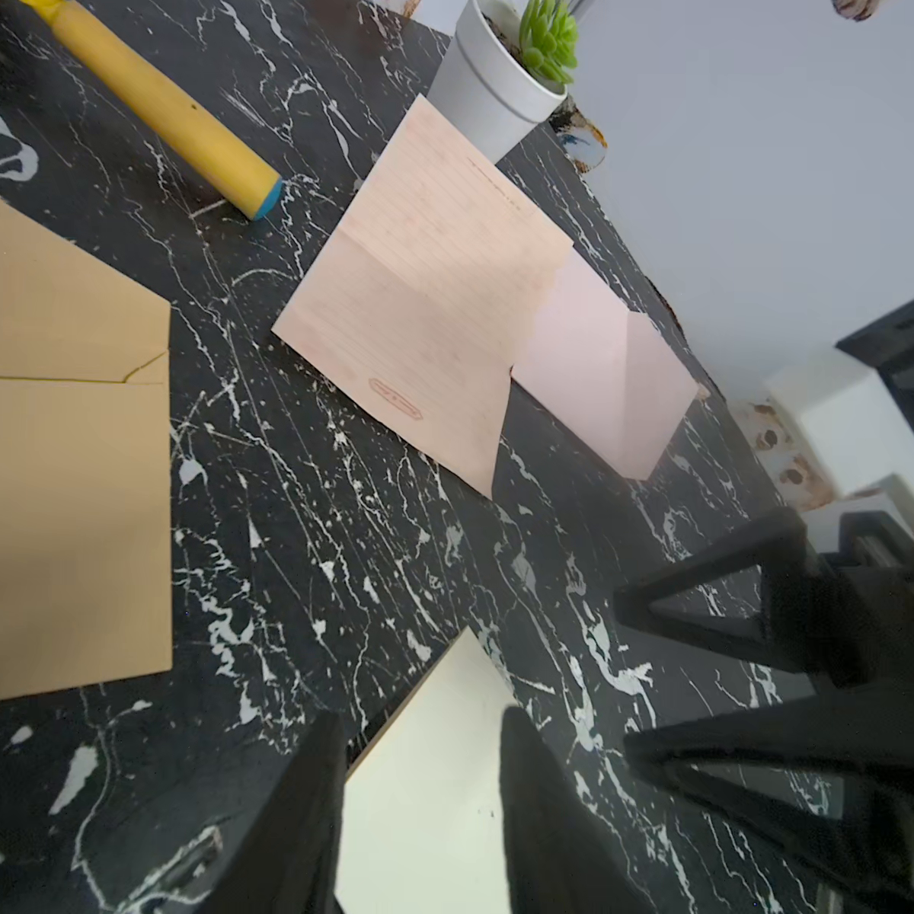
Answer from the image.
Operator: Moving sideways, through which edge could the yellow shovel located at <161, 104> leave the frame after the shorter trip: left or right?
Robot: left
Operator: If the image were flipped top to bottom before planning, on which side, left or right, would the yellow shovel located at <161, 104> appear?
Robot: left
